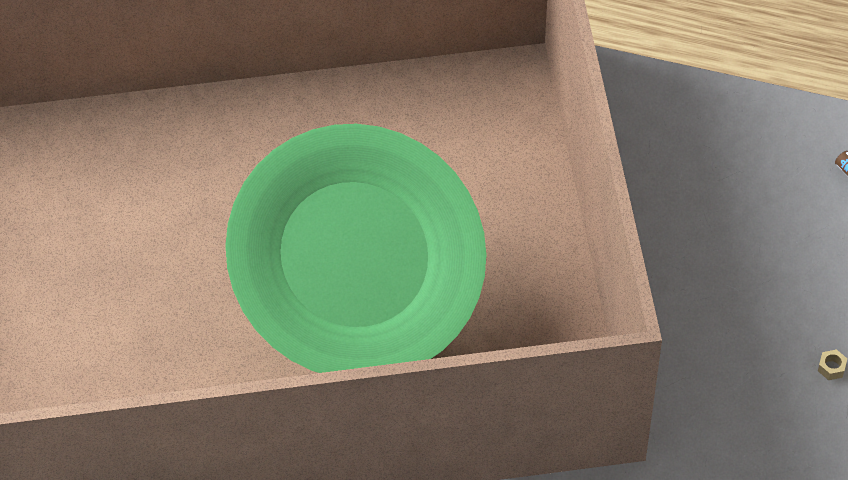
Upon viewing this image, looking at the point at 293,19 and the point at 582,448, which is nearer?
the point at 582,448

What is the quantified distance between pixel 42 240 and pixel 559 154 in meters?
0.412

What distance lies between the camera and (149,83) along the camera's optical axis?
2163 mm

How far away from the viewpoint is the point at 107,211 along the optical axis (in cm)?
210.4

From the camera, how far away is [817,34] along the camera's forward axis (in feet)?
10.440

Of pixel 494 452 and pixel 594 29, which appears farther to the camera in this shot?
pixel 594 29

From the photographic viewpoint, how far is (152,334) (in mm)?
2042

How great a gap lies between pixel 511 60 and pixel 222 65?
0.234 metres

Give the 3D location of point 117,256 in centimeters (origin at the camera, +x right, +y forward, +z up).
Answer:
(-23.7, 208.1, -1.3)

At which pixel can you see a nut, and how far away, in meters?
(834, 358), 2.027 meters

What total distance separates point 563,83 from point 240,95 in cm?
26.3

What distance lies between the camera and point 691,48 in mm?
3171

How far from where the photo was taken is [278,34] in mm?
2135

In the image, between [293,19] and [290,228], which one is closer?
[290,228]

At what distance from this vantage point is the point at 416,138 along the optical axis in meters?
2.142

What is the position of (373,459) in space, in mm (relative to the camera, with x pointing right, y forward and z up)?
(-36, 1922, -157)

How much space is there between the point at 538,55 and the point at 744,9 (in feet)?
3.486

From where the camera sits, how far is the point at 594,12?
10.503ft
